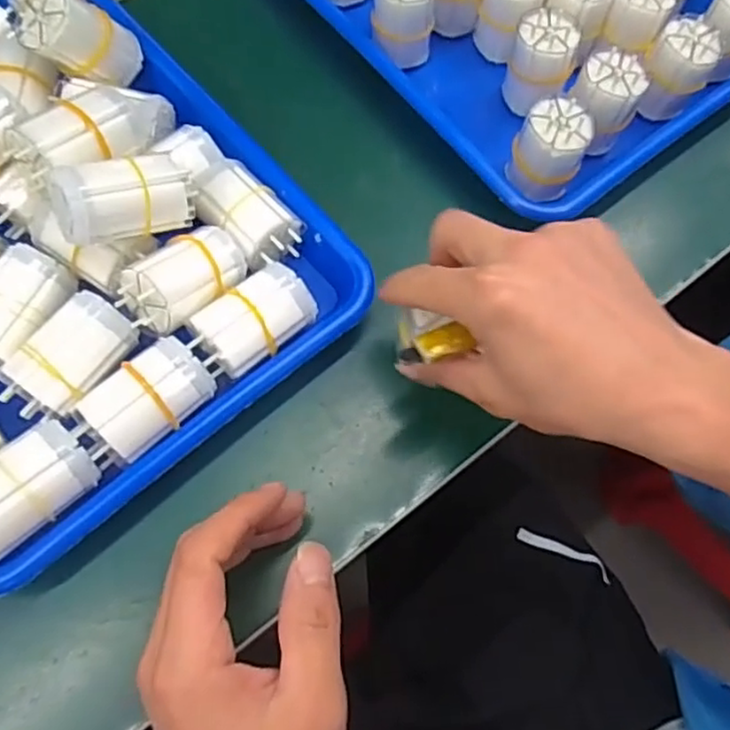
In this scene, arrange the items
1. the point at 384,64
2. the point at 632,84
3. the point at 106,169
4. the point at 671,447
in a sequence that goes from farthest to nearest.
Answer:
the point at 384,64 → the point at 632,84 → the point at 106,169 → the point at 671,447

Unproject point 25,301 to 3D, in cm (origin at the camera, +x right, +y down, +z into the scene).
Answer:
(-16.8, -3.2, 34.1)

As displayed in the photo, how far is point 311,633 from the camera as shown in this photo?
266 millimetres

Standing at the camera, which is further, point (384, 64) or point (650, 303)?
point (384, 64)

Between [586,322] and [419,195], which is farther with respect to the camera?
[419,195]

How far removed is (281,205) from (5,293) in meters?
0.145

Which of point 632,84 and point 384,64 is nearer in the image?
point 632,84

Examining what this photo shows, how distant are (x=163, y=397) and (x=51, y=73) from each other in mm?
221

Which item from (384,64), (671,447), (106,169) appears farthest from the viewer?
(384,64)

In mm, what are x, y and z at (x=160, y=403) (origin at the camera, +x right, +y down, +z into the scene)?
(-96, 17, 324)

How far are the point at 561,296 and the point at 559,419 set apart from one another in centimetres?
4.9

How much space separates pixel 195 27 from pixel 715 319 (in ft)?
2.074

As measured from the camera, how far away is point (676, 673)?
468mm

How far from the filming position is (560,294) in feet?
0.853

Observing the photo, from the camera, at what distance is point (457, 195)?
419mm

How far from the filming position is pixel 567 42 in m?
0.380

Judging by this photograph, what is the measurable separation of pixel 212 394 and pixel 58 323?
0.266 ft

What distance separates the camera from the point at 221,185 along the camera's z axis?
1.198 ft

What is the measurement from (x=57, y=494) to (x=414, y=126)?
292 millimetres

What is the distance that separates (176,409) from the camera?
0.329 meters

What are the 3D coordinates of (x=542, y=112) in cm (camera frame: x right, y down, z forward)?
(10.0, -14.2, 36.3)

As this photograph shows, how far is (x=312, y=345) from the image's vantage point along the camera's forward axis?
1.159 feet

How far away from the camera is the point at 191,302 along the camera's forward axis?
33.8 centimetres
